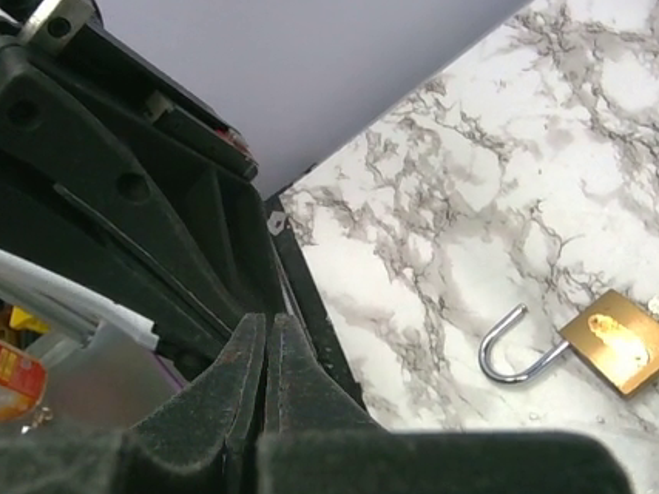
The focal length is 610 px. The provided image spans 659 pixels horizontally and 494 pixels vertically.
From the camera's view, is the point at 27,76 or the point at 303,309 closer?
the point at 27,76

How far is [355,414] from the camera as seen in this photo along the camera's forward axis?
0.280 ft

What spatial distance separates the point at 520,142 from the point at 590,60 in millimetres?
107

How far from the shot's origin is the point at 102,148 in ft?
0.511

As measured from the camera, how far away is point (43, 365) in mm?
843

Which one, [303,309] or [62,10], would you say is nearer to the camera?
[62,10]

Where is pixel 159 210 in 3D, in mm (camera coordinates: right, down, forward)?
(-47, -10, 166)

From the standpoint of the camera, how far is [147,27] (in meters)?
0.632

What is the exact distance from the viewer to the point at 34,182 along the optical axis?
6.32 inches

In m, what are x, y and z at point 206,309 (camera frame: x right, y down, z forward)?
(-0.036, 0.018, 0.174)

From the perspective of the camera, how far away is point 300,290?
0.645 metres

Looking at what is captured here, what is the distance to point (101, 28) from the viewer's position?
176mm

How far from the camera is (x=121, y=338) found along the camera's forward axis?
775 millimetres

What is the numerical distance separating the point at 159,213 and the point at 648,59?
21.33 inches

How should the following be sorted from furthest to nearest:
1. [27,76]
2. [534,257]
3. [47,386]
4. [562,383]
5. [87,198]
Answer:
1. [47,386]
2. [534,257]
3. [562,383]
4. [87,198]
5. [27,76]

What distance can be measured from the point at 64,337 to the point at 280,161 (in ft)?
1.328

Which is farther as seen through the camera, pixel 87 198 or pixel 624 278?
pixel 624 278

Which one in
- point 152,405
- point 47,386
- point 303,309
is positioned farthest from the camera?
point 47,386

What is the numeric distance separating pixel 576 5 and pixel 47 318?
2.414 feet

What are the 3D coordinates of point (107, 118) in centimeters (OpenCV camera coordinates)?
(-6.2, -3.6, 16.6)

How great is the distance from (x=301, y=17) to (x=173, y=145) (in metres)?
0.540

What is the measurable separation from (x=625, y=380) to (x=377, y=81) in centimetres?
47.7

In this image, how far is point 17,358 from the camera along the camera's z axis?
776 millimetres
